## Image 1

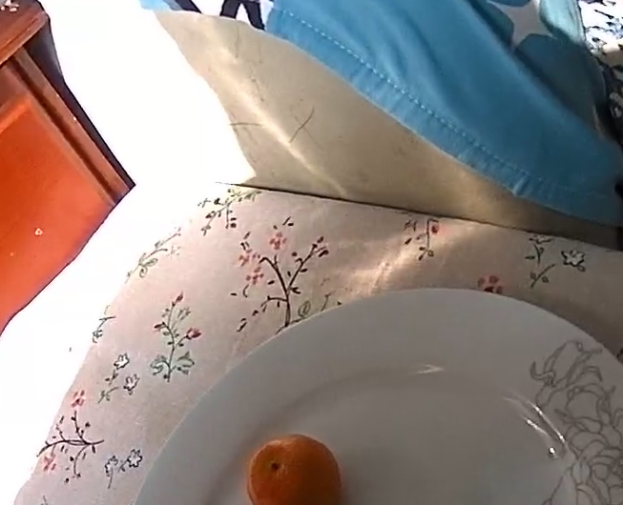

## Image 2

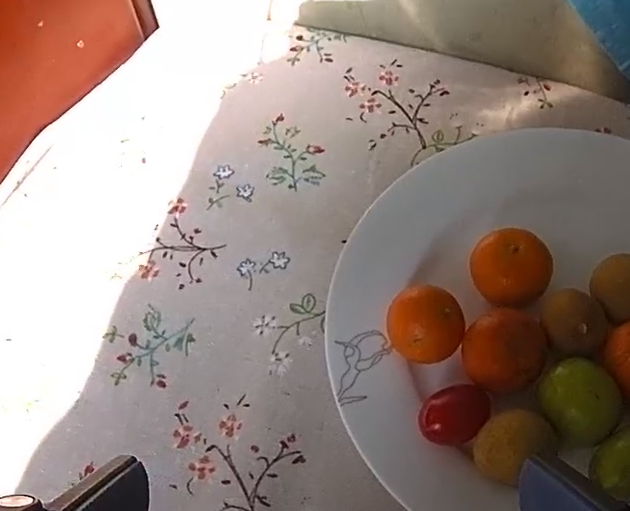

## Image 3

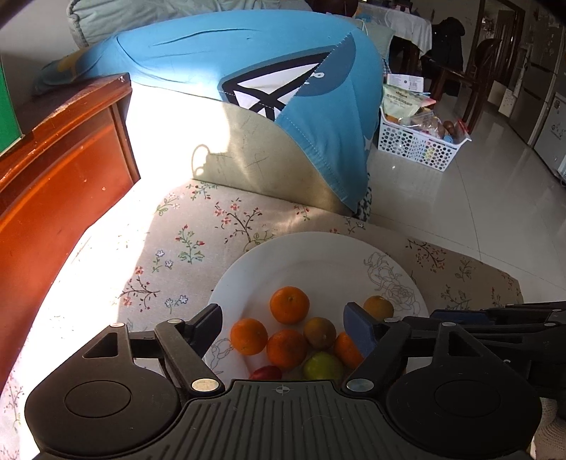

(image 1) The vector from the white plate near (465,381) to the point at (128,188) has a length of 0.32 m.
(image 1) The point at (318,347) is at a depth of 0.28 m.
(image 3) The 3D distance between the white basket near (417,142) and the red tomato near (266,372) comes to 1.11 m.
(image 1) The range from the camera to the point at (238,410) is 0.28 m.
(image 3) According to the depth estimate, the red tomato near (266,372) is 0.18 m from the camera.
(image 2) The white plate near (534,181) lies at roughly 0.30 m from the camera.
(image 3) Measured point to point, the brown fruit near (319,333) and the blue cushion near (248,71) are 0.24 m apart.
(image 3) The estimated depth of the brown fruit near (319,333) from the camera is 0.19 m.
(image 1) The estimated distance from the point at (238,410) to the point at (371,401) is 0.06 m.
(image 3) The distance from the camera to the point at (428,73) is 1.54 m.
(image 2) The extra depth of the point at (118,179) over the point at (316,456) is 0.10 m.
